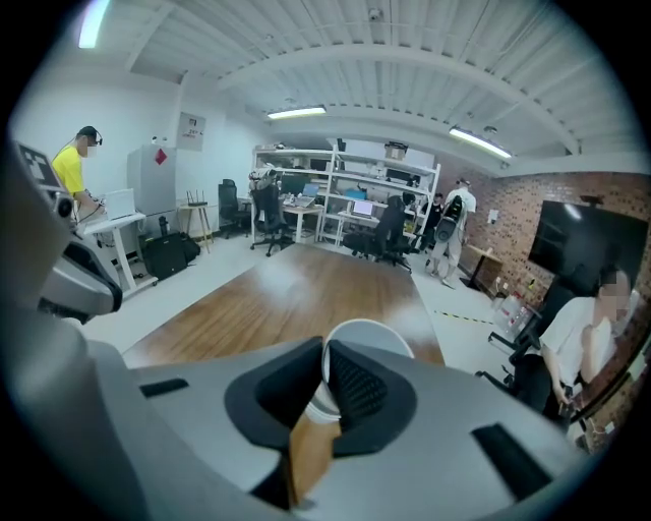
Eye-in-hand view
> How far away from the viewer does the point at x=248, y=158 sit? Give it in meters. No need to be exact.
about 2.91 meters
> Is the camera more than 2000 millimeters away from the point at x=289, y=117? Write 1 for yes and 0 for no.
1
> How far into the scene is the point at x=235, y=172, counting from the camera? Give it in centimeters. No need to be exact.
about 269 centimeters
